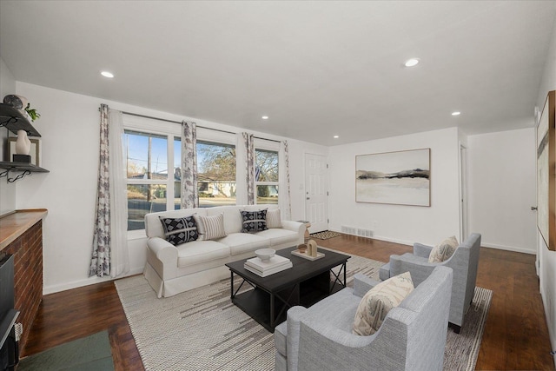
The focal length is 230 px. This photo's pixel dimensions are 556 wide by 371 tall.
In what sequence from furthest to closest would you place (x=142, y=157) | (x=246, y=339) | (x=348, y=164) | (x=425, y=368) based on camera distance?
(x=348, y=164) > (x=142, y=157) > (x=246, y=339) > (x=425, y=368)

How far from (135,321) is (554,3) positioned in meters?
3.97

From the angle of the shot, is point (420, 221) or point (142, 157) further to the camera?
point (420, 221)

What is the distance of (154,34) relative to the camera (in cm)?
177

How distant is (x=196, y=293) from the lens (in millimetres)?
2711

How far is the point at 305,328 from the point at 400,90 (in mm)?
2791

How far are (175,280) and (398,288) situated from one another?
7.88 feet

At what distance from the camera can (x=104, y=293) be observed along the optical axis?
2.75m

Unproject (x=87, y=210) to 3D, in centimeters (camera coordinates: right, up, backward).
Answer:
(-245, -32, -298)

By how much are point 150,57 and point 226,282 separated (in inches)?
103

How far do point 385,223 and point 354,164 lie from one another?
5.28ft

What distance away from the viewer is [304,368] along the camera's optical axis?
1141 millimetres

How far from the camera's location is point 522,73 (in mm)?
2330

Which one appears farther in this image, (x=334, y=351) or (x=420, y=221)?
(x=420, y=221)

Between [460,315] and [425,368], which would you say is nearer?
[425,368]

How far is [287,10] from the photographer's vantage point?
154 centimetres

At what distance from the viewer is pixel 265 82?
8.45ft

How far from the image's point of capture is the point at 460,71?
7.53 ft

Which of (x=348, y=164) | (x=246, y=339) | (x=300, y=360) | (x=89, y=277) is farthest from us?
(x=348, y=164)

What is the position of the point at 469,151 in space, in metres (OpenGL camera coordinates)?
(4.14, 0.73, -5.00)

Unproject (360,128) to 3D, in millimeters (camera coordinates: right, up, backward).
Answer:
(1596, 1115, -4500)

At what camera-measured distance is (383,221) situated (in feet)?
17.6

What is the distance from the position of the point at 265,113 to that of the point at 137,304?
299 cm
